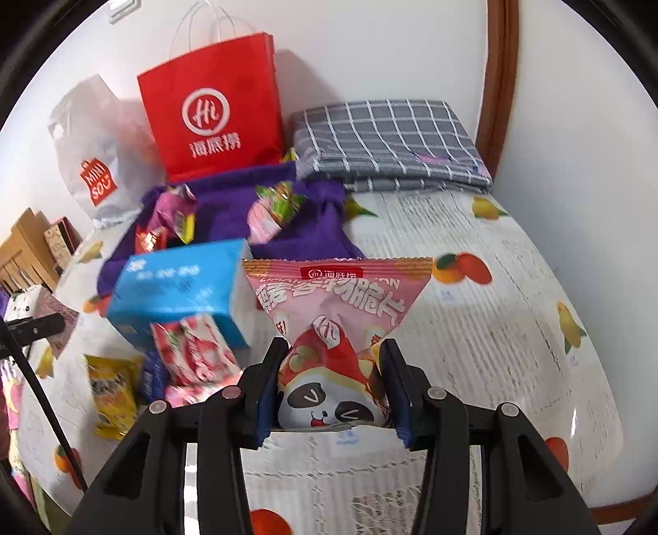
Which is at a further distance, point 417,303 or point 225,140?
point 225,140

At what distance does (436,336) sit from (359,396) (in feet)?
0.538

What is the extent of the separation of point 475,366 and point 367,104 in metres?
0.487

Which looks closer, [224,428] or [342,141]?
[224,428]

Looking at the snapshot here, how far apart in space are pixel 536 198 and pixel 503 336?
1.253ft

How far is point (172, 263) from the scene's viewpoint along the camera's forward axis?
0.210 meters

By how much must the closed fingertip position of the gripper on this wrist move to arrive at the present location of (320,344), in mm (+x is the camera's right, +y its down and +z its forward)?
(-6, -13, -38)

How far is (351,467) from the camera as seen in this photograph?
0.147 meters

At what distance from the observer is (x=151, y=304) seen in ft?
0.590

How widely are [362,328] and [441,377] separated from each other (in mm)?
137

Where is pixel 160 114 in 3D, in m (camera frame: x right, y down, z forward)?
(-0.288, -0.275, 0.279)

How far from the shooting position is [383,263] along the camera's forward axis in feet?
0.342

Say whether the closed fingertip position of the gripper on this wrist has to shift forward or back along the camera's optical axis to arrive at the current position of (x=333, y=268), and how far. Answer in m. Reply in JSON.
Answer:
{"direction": "back", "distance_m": 0.026}

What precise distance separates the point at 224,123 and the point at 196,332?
0.334 m

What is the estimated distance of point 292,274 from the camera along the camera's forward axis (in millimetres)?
102

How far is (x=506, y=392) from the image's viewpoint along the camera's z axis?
0.561 ft

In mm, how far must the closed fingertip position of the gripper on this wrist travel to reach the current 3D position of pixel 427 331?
125

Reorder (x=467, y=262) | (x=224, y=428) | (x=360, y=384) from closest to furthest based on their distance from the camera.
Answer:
(x=224, y=428) → (x=360, y=384) → (x=467, y=262)

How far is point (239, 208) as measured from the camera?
0.358 metres

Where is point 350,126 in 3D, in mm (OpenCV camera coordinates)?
(30, -284, 410)

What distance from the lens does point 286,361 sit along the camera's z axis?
0.305 feet

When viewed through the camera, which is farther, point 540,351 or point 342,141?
point 342,141

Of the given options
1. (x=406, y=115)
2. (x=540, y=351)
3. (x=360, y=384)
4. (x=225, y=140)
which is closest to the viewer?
(x=360, y=384)

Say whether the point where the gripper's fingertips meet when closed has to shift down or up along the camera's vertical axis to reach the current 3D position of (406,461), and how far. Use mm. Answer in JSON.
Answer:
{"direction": "down", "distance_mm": 98}

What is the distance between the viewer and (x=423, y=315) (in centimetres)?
23.3

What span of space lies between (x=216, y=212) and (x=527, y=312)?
1.459 ft

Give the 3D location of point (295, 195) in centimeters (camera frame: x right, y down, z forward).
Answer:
(-5.3, -11.8, 33.9)
